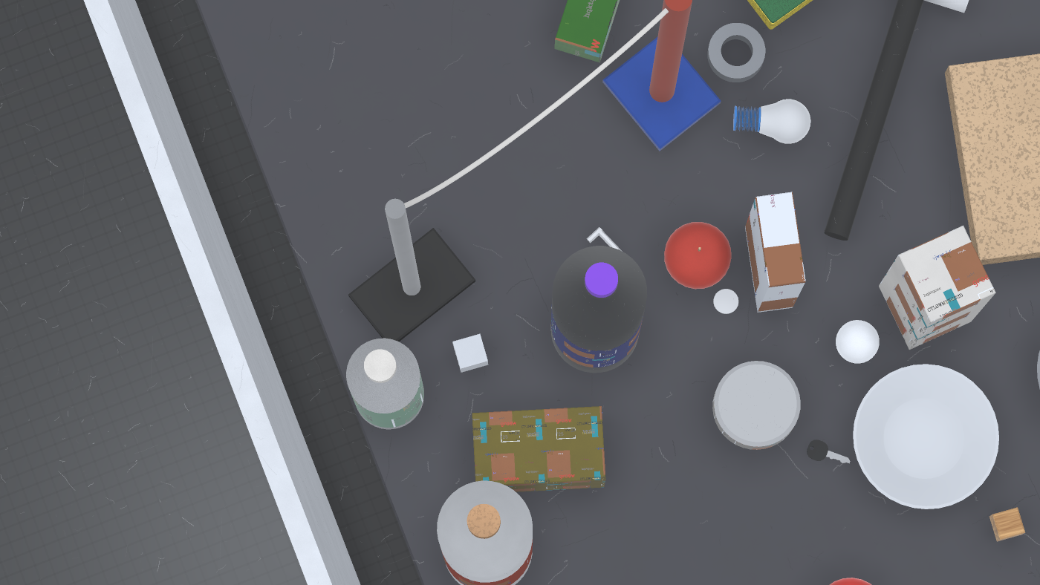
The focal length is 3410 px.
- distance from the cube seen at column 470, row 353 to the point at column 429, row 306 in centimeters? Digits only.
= 6
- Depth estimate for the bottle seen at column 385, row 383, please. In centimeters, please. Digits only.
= 320
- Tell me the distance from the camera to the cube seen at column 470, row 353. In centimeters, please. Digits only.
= 336
